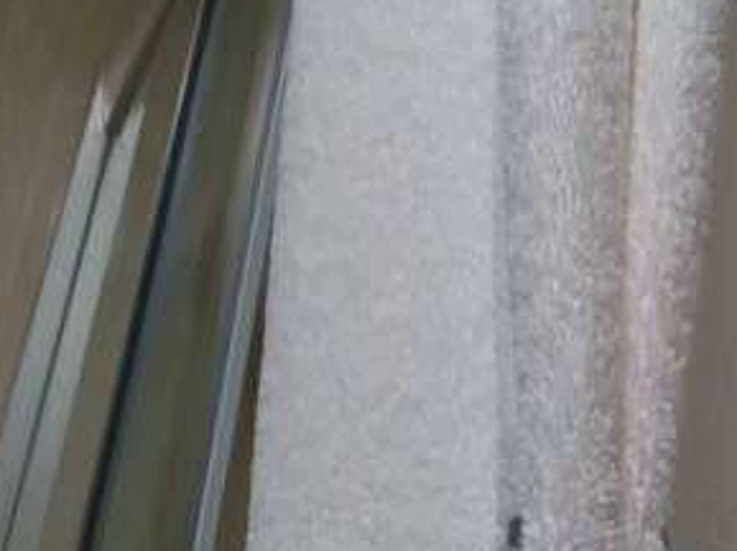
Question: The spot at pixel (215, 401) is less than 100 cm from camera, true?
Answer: Yes

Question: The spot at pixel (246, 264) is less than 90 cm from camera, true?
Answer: Yes

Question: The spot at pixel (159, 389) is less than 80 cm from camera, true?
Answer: Yes

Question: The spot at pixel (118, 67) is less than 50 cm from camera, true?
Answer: No

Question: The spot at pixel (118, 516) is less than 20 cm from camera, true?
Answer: No

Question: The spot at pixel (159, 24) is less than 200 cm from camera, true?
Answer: Yes

